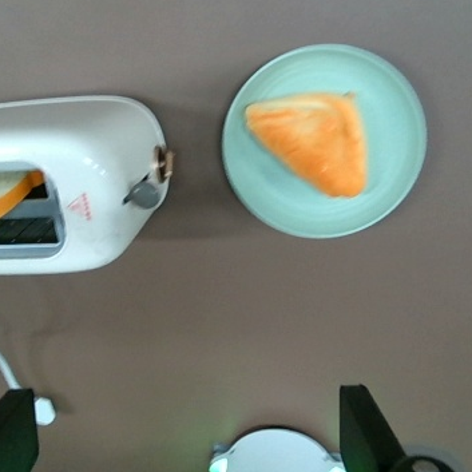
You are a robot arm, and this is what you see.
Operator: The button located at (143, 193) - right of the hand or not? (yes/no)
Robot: no
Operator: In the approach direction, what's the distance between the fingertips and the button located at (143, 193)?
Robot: about 0.282 metres
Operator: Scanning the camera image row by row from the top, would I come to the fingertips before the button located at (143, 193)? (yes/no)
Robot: no
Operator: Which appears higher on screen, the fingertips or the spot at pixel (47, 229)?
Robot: the spot at pixel (47, 229)
